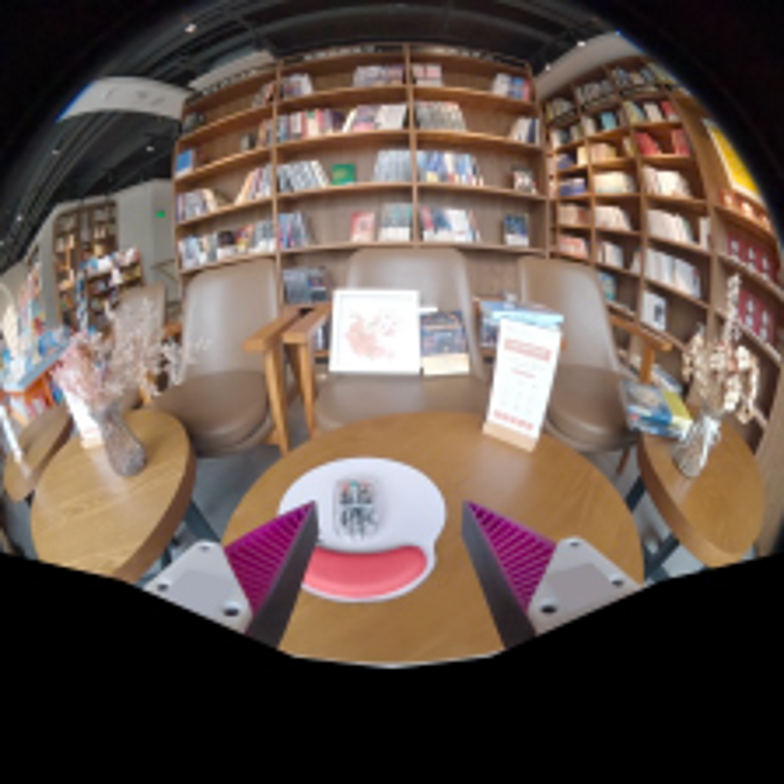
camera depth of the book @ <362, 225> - 1.902 meters.
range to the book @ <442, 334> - 1.017 meters.
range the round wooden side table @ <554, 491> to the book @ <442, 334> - 0.699 meters.
